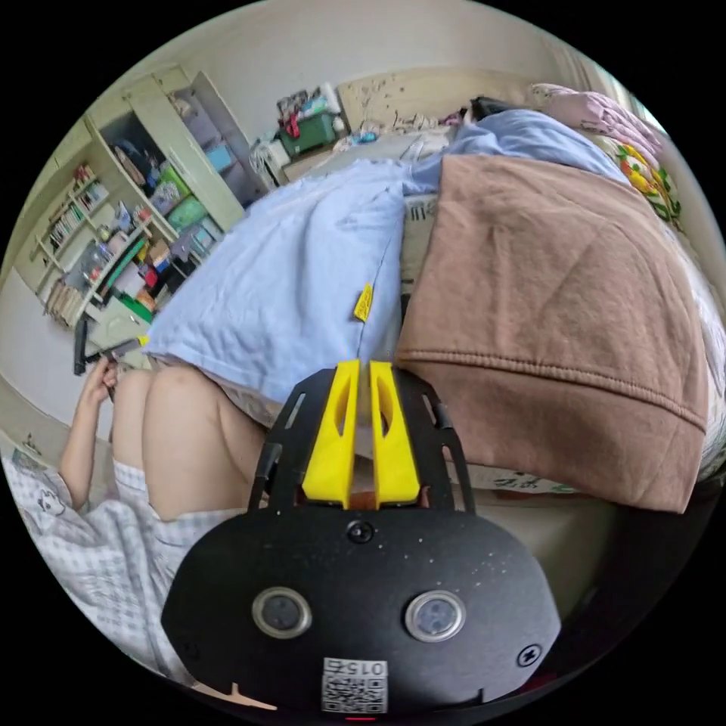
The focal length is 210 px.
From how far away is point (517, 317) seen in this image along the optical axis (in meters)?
0.121

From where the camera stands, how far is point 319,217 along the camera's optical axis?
0.334 metres

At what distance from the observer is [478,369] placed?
0.403 ft

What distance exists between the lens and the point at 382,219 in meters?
0.292

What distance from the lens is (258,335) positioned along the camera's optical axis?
250 millimetres

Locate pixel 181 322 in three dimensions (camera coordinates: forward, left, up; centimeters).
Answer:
(35.1, 37.8, 9.5)

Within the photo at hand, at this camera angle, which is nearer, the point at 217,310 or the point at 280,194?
the point at 217,310

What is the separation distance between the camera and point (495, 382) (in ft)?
0.386

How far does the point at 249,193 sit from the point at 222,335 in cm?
342.2

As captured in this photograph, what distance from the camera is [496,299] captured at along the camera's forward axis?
5.24 inches

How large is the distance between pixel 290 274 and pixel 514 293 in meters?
0.274

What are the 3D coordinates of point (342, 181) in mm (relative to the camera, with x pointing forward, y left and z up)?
(467, 48, 527)

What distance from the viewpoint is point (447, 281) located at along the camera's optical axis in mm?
156

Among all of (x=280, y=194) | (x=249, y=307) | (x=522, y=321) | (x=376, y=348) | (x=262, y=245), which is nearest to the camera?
(x=522, y=321)

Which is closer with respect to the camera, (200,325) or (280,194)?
(200,325)

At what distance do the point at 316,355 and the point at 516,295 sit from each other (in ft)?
0.612

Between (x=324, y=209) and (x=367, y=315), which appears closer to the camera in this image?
(x=367, y=315)

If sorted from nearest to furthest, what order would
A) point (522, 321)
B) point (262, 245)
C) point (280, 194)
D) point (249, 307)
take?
point (522, 321), point (249, 307), point (262, 245), point (280, 194)

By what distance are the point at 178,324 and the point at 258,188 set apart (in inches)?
125.92

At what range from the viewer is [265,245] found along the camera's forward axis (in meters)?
0.370

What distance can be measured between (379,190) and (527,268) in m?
0.384

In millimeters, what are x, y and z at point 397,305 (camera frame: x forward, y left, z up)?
(220, -40, 66)

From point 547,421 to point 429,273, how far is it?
144 millimetres
